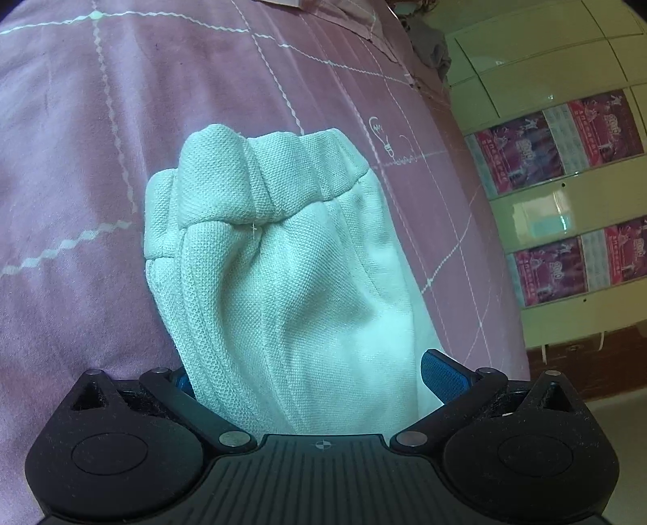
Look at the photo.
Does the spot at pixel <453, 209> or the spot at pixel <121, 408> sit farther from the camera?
spot at pixel <453, 209>

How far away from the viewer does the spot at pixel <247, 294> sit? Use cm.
12.0

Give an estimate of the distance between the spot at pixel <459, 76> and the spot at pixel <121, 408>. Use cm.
179.3

